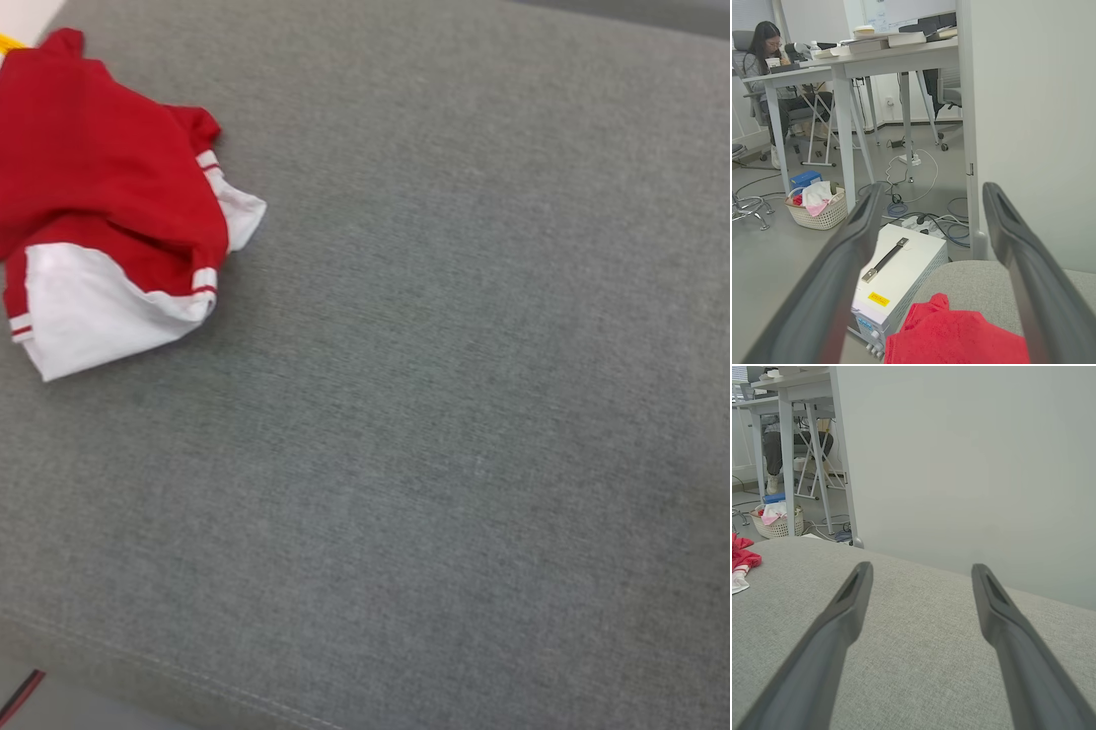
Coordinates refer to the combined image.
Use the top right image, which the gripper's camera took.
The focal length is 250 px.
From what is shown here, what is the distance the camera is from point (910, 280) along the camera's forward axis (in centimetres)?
70.6

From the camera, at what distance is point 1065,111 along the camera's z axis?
48.8cm

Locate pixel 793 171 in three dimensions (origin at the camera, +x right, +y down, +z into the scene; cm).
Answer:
(-106.6, -9.4, 221.7)

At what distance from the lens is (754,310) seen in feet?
3.028

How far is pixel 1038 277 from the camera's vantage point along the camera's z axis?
6.5cm

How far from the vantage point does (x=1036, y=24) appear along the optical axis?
17.37 inches

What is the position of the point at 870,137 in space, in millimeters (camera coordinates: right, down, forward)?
(-527, -544, 2983)

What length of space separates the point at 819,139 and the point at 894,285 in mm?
2124

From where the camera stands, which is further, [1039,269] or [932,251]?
[932,251]

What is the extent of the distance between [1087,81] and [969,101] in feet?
0.766

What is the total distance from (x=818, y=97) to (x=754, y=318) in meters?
1.926

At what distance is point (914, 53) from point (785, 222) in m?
1.233

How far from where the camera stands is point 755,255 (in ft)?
4.015

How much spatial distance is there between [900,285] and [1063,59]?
2.174 ft

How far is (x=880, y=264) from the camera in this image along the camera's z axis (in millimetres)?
772

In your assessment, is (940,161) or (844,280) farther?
(940,161)

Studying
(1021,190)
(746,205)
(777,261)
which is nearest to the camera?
(1021,190)

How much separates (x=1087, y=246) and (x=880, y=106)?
305.4 cm

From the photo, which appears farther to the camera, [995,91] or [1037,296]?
[995,91]

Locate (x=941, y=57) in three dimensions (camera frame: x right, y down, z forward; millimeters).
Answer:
(78, -345, 668)

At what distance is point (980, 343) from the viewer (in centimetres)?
27.8

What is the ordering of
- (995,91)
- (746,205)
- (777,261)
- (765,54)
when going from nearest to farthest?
(995,91) → (777,261) → (746,205) → (765,54)

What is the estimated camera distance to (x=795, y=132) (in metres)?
2.598
